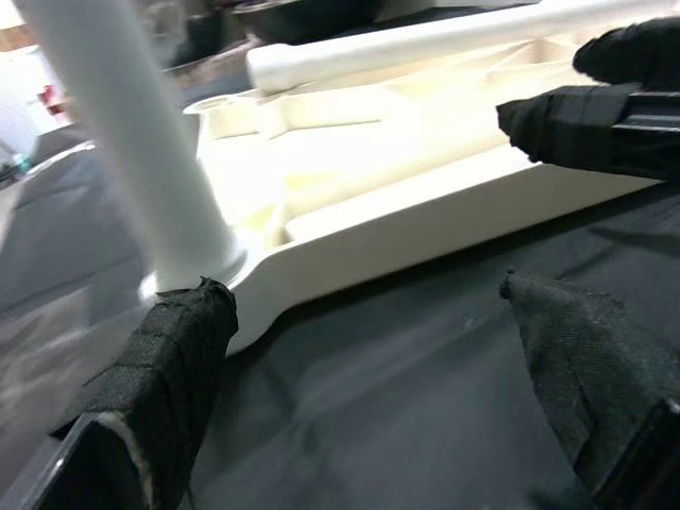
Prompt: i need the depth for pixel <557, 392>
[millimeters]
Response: 80 millimeters

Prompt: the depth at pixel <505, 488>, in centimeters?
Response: 12.9 centimeters

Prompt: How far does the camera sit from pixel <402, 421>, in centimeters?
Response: 15.5 centimeters

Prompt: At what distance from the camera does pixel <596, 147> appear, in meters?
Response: 0.130 meters

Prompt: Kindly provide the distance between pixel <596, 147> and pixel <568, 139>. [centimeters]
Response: 0.9 centimeters

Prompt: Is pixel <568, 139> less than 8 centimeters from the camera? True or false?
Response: false

